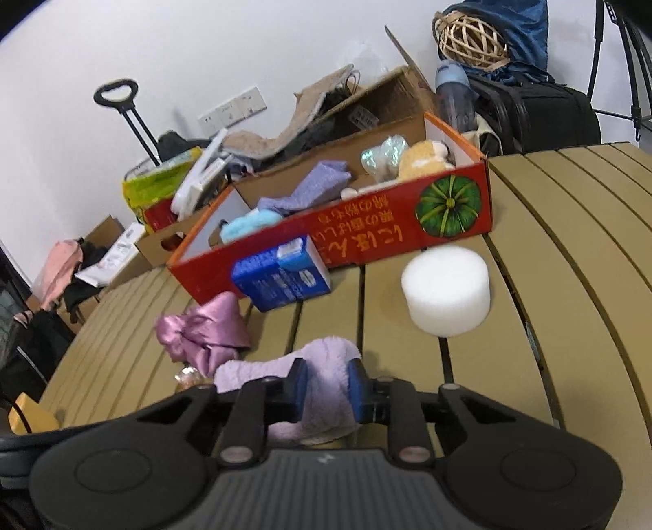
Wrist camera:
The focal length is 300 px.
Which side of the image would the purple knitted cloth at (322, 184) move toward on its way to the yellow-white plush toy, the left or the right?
Right
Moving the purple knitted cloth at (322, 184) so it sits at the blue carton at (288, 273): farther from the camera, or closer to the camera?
Closer
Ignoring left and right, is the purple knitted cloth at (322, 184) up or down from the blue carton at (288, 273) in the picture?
Up
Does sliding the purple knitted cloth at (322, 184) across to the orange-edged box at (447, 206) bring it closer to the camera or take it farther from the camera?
Closer
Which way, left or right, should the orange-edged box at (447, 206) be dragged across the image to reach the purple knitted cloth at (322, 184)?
Left
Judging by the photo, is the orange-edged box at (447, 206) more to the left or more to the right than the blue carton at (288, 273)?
Right
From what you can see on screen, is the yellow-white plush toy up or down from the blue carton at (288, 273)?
Up
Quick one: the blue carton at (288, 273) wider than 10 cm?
No
